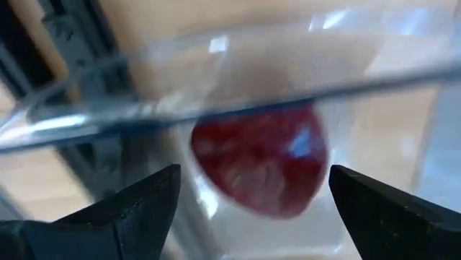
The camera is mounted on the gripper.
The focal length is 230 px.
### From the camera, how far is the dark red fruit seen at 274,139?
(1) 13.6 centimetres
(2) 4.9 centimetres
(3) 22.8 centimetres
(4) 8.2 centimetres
(1) 13.6 centimetres

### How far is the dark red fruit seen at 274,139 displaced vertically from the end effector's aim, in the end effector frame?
Up 0.5 centimetres.

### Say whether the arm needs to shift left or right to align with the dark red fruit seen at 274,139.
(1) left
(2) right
(2) right

